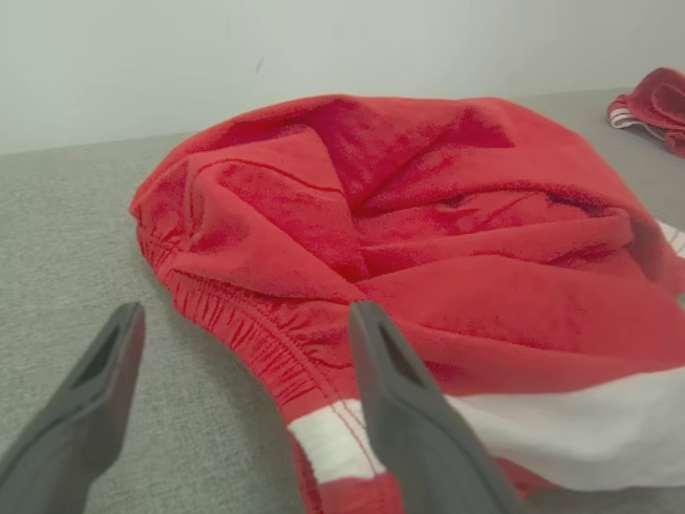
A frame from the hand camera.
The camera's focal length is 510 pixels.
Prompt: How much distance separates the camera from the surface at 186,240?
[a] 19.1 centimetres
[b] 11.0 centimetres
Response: a

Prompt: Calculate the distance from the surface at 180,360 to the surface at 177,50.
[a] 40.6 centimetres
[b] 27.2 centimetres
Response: a

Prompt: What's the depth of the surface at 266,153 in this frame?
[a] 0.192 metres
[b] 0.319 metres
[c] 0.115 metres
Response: a

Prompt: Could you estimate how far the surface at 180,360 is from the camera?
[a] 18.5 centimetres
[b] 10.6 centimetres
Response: a

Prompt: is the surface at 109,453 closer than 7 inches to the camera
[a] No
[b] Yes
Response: b

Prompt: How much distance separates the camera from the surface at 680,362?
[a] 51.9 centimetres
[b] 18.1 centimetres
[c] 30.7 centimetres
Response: b

